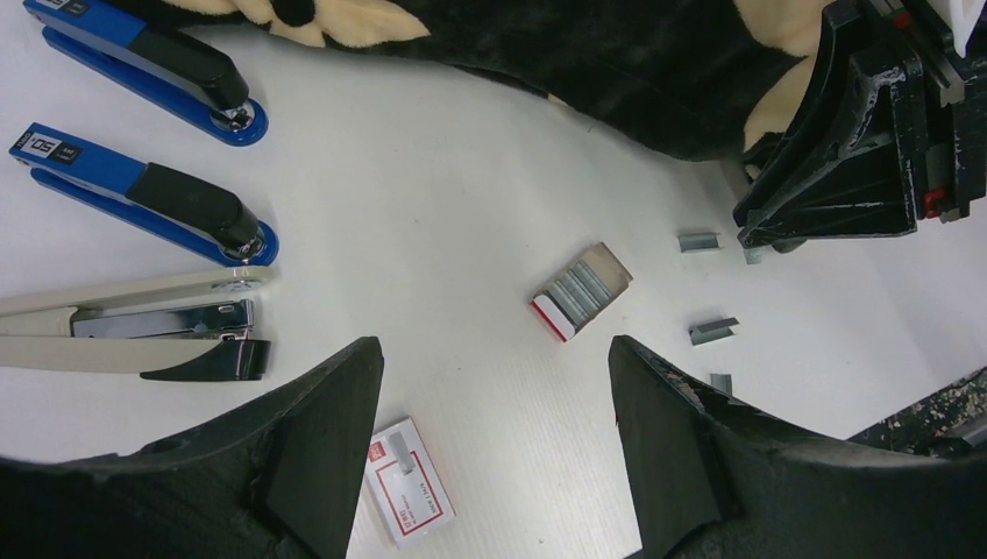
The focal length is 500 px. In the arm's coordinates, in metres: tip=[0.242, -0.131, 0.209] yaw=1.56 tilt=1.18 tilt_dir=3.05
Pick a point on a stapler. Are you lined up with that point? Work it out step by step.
Stapler: pixel (149, 195)
Where the gripper would land if lowered straight down: (440, 392)
Offset right in the image ≈ -0.170 m
Offset up in the image ≈ 0.102 m
Image right, in the arm's axes = (cos(yaw), sin(yaw)) = (cos(1.56), sin(1.56)) = (0.011, 1.000)
Image up, in the arm's axes = (-sin(yaw), cos(yaw)) = (-1.000, 0.011)
Move = offset right × image right + offset up × image up = -0.170 × (0.011, 1.000) + 0.102 × (-1.000, 0.011) = (-0.104, -0.169) m
Target = tip + move = (0.242, -0.131) + (-0.104, -0.169) = (0.138, -0.300) m
Distance to move = √((-0.104)² + (-0.169)²) = 0.198 m
Lined up (within 0.02 m)? 0.198 ≥ 0.02, so no
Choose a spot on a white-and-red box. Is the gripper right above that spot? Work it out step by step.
White-and-red box: pixel (402, 478)
Where the gripper would land if lowered straight down: (440, 392)
Offset right in the image ≈ -0.023 m
Offset up in the image ≈ -0.053 m
Image right, in the arm's axes = (cos(yaw), sin(yaw)) = (cos(1.56), sin(1.56)) = (0.011, 1.000)
Image up, in the arm's axes = (-sin(yaw), cos(yaw)) = (-1.000, 0.011)
Move = offset right × image right + offset up × image up = -0.023 × (0.011, 1.000) + (-0.053) × (-1.000, 0.011) = (0.053, -0.024) m
Target = tip + move = (0.242, -0.131) + (0.053, -0.024) = (0.295, -0.155) m
Distance to move = √(0.053² + (-0.024)²) = 0.058 m
Lined up (within 0.02 m)? 0.058 ≥ 0.02, so no
